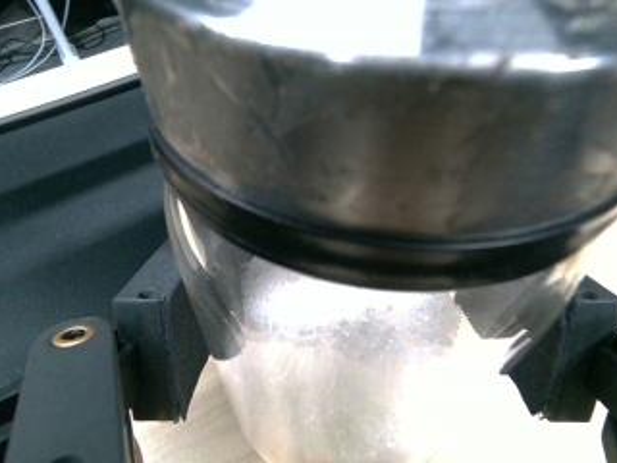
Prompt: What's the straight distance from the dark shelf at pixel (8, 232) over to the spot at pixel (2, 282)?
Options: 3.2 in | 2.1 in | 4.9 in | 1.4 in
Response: 1.4 in

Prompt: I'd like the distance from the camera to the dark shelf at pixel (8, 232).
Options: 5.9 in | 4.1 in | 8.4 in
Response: 8.4 in

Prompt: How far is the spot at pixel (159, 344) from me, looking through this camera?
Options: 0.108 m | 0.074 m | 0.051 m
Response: 0.074 m

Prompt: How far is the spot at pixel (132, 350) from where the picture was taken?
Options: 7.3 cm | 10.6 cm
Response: 7.3 cm

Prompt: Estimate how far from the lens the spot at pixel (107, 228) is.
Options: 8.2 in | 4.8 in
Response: 8.2 in

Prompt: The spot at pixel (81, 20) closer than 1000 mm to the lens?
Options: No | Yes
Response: No

